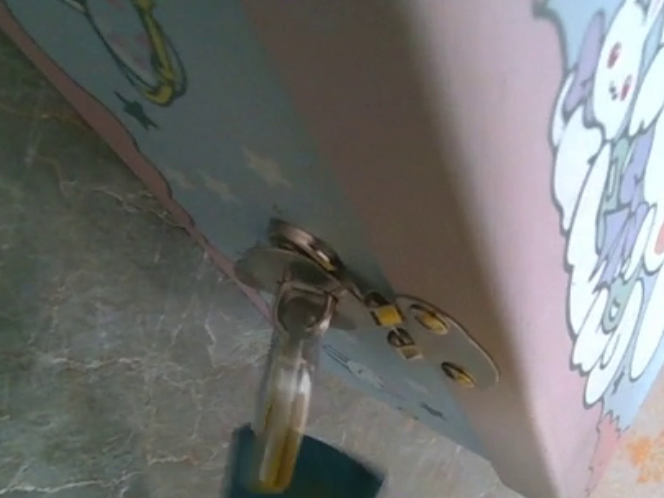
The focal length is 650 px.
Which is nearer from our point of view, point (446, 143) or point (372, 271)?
point (446, 143)

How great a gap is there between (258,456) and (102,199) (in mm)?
51

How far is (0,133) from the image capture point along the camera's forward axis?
3.65 inches

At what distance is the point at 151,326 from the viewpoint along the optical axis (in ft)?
0.411

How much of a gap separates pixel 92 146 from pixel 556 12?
7.9 centimetres

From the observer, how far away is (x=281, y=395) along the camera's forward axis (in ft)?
0.278

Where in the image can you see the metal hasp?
(430, 346)

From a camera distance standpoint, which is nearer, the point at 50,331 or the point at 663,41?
the point at 663,41

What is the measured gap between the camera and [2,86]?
9.1cm

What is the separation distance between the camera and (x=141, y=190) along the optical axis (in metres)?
0.115

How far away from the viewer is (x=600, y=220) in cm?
7.3

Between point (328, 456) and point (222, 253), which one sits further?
point (222, 253)

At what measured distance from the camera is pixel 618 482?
2.138 ft

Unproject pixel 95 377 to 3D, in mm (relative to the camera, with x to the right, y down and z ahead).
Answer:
(-44, 24, 119)

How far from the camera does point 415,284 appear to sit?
0.229ft

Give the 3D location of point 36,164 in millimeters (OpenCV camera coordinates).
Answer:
(-45, -13, 98)

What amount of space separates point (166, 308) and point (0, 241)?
3.7 cm

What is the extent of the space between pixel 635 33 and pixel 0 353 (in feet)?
0.324

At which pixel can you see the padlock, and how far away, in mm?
(307, 490), 92 mm
